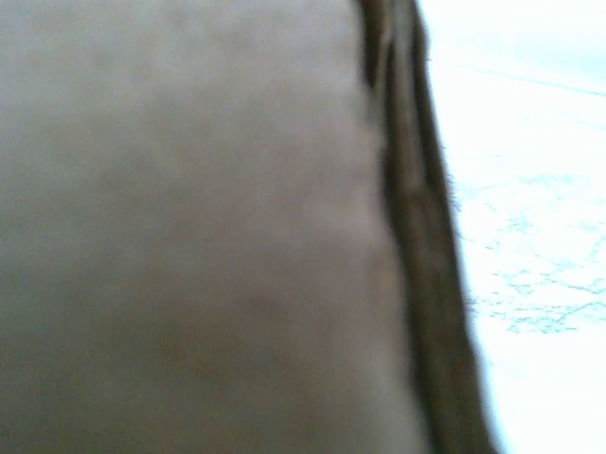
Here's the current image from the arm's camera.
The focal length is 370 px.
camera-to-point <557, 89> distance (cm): 34.7
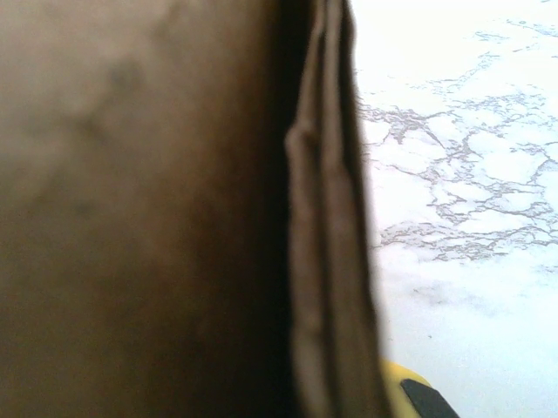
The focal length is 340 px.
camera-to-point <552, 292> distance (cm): 17.4
